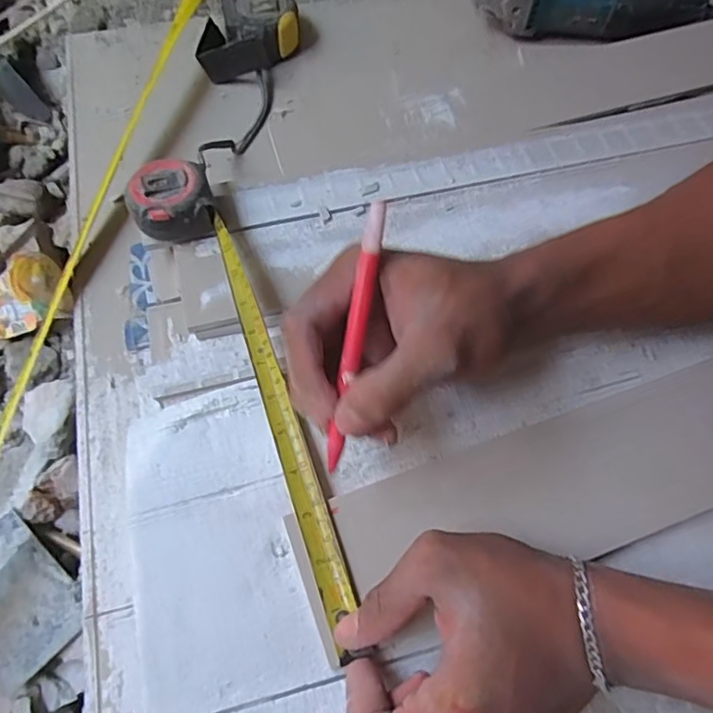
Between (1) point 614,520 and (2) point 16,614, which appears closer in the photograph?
(1) point 614,520

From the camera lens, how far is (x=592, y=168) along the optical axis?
491 mm

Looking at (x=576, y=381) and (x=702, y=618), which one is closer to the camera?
(x=702, y=618)

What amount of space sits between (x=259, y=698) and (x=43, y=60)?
739 millimetres

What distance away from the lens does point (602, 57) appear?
0.585 meters

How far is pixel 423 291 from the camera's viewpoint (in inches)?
10.86

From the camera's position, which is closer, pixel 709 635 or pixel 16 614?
pixel 709 635

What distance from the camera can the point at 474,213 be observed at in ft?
1.530

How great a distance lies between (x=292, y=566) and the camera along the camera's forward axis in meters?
0.313

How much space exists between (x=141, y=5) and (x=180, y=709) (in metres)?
0.742

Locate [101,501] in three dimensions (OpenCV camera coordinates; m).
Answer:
(-0.174, 0.099, 0.400)

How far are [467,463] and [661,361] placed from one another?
146 millimetres

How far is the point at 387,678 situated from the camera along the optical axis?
28.7 cm

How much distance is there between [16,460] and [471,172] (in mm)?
464

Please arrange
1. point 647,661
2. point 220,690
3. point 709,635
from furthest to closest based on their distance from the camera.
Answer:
point 220,690, point 647,661, point 709,635

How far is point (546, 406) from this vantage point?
357mm

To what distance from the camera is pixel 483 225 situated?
1.507 ft

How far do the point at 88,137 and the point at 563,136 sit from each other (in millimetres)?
437

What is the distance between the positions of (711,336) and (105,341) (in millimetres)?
434

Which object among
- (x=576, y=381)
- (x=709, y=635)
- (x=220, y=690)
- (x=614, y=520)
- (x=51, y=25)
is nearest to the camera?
(x=709, y=635)

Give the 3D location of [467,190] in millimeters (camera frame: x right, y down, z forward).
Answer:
(90, -135, 479)

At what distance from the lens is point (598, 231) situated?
1.065 feet

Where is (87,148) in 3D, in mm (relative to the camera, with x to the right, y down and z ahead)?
(-253, -195, 551)
